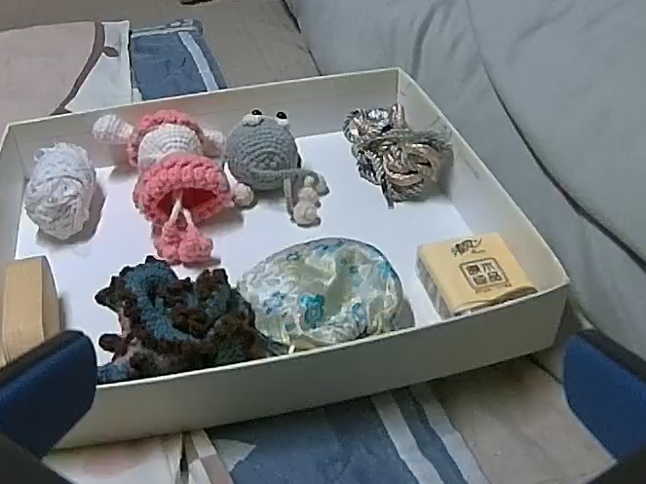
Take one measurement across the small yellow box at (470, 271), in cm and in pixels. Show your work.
Real span: about 5.6 cm
Opposite edges: (425, 285), (515, 258)
Span in the image = sqrt((515 - 425)^2 + (285 - 258)^2) = 94 px
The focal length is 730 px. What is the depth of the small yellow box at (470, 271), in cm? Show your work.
Distance = focal length * real span / span in the image = 730 * 5.6 / 94 = 43.5 cm
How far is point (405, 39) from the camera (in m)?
0.60
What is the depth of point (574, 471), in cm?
33.8
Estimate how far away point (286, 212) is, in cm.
49.5
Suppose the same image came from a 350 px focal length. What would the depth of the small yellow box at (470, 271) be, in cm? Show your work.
Distance = focal length * real span / span in the image = 350 * 5.6 / 94 = 20.9 cm
